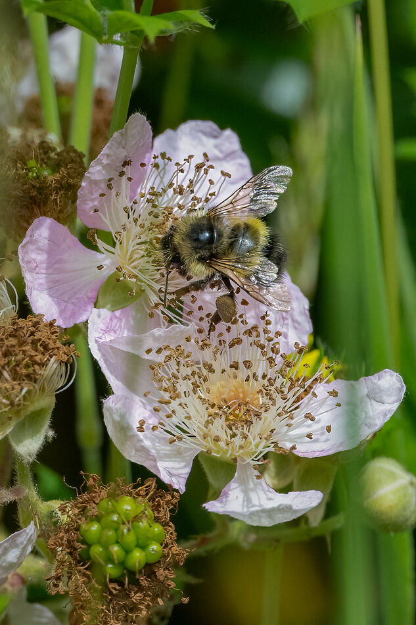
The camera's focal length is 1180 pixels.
Give me the depth of the spot at (315, 432).
A: 38.0 centimeters
B: 20.9 centimeters
C: 69.1 centimeters
D: 11.5 centimeters
Answer: D
From the camera's point of view, is the bumblebee at (232, 245) more than 24 centimeters away?
A: Yes
B: No
Answer: B
Distance of the white flower at (240, 413) from the lens?
A: 6.1 centimeters
B: 11.6 centimeters
Answer: B
At what distance from the camera does the cluster of stamens at (234, 393) appear?
A: 6.8 centimeters
B: 4.0 centimeters
C: 11.8 centimeters
D: 20.5 centimeters
Answer: C
the spot at (275, 246) further from lens than the unripe green blackberry at (122, 536)
A: No
B: Yes
Answer: B
Is the spot at (23, 411) less than 20 centimeters from the camera?
A: No
B: Yes
Answer: B
Tell me the distance from the camera to the spot at (411, 444).
A: 18.9 centimeters
B: 26.6 centimeters
C: 9.5 centimeters
D: 13.4 centimeters
Answer: D
